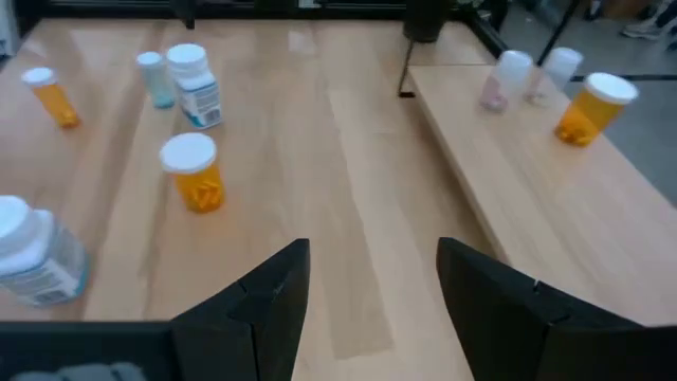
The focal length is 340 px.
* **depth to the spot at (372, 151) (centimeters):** 40.5
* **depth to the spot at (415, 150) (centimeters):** 41.2
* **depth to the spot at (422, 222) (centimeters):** 34.6
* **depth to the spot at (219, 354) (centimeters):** 4.6
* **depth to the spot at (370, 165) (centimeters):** 39.0
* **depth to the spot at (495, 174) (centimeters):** 33.5
